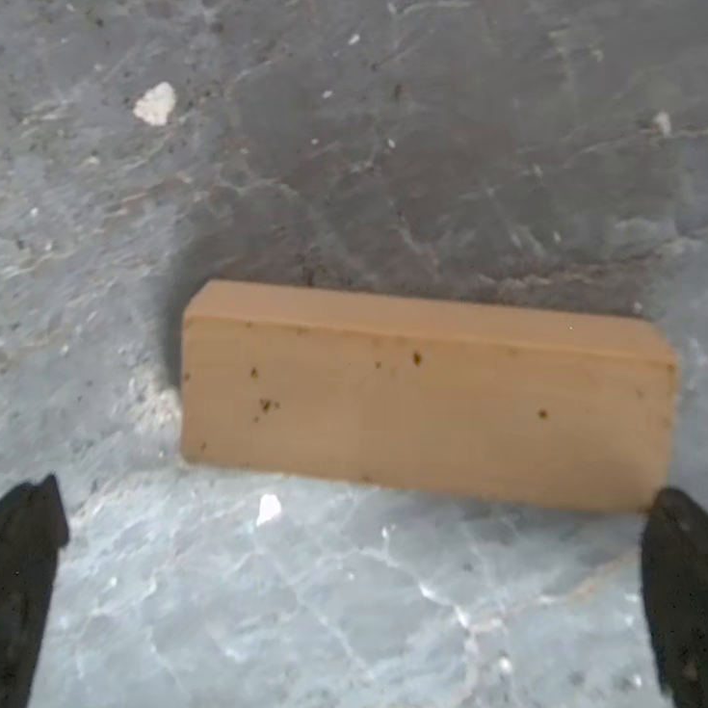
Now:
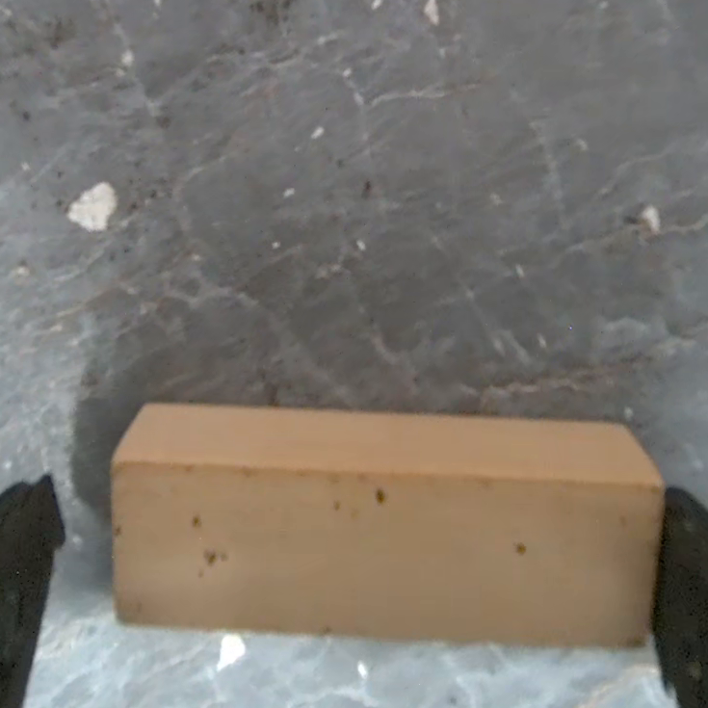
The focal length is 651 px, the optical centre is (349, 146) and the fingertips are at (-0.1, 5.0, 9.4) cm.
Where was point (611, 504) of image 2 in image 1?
[628, 377]
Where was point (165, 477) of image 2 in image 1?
[228, 331]
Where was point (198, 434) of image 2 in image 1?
[255, 301]
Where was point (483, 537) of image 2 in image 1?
[508, 400]
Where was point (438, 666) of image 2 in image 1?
[456, 534]
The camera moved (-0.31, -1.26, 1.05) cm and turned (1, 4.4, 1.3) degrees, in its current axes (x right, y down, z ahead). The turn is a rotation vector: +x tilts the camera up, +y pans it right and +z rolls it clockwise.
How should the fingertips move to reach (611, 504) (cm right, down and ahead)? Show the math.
Same point in image 1: (628, 377)
Lens distortion: small
Without the rotation = (628, 377) rotated by (-1, -4.4, -1.3) degrees = (577, 377)
Parallax in y = 377 − 504 = -127 px
Pixels from centre = 377 − 146 = 231 px
Depth = (focal length × move down − pixels from centre × move ahead) / parallax = (651 × (-1.26) − 231 × 1.05) / (-127) = (-820.26 − 242.55) / (-127) = -1062.81 / (-127) = 8.4 cm
Right of the camera ≈ 3.4 cm
Down from the camera ≈ 4.3 cm
From the fingertips = (right, down, depth) − fingertips = (3.4, 4.3, 8.4) − (-0.1, 5.0, 9.4) = (3.5, -0.7, -1.0) cm
Between the fingers? maybe
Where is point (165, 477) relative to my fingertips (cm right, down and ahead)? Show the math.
Same point in image 1: (228, 331)
Lens distortion: small
Without the rotation = (228, 331) rotated by (-1, -4.4, -1.3) degrees = (179, 350)
Parallax in y = 350 − 477 = -127 px
Pixels from centre = 350 − 146 = 204 px
Depth = (focal length × move down − pixels from centre × move ahead) / parallax = (651 × (-1.26) − 204 × 1.05) / (-127) = (-820.26 − 214.2) / (-127) = -1034.46 / (-127) = 8.1 cm
Right of the camera ≈ -2.3 cm
Down from the camera ≈ 3.9 cm
From the fingertips = (right, down, depth) − fingertips = (-2.3, 3.9, 8.1) − (-0.1, 5.0, 9.4) = (-2.2, -1.1, -1.3) cm
Between the fingers? maybe
